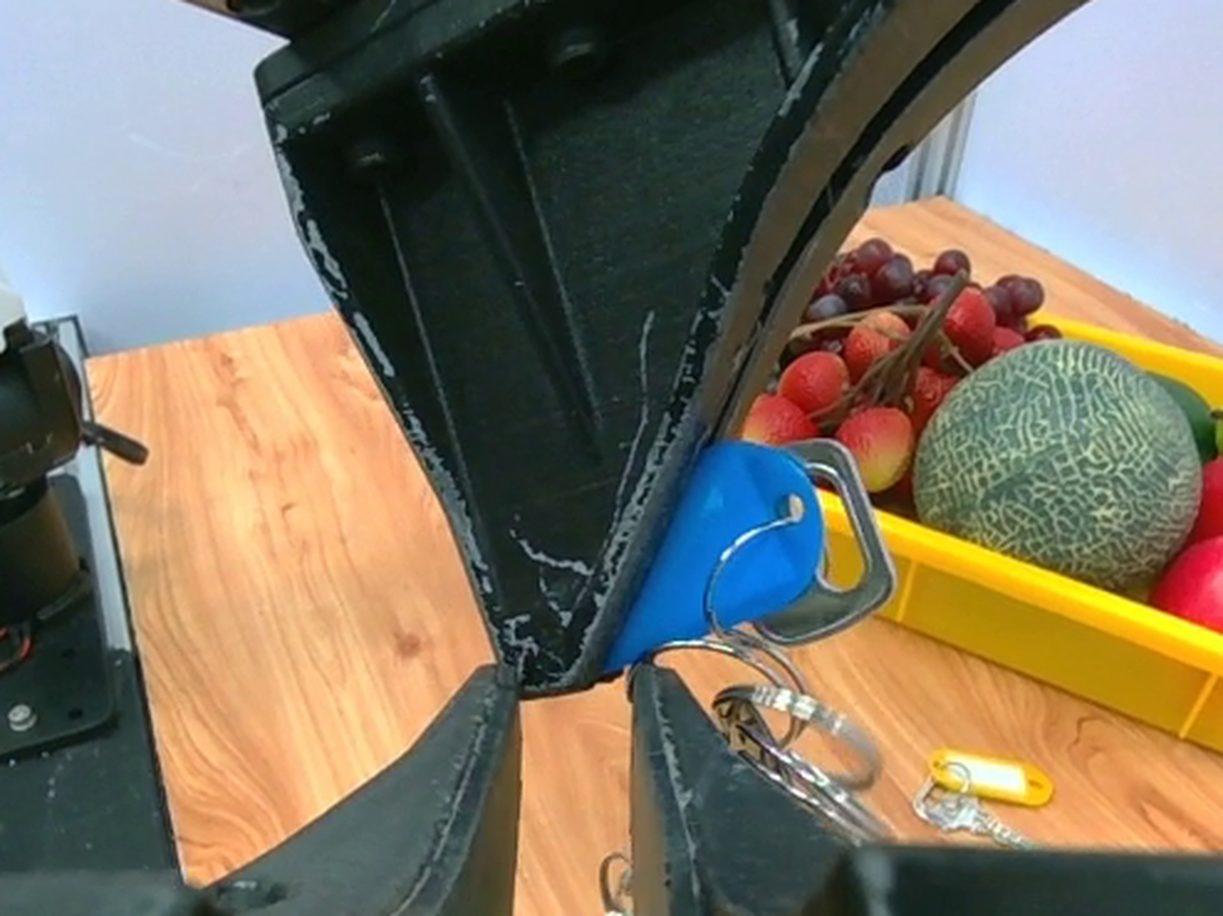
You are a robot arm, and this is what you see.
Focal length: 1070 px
Comparing the blue tag at (748, 479) and the melon at (1053, 459), the more distant object is the melon.
The physical width of the melon at (1053, 459) comes out to 11cm.
Judging by eye, the yellow tag at (1003, 781) is 43cm from the camera.
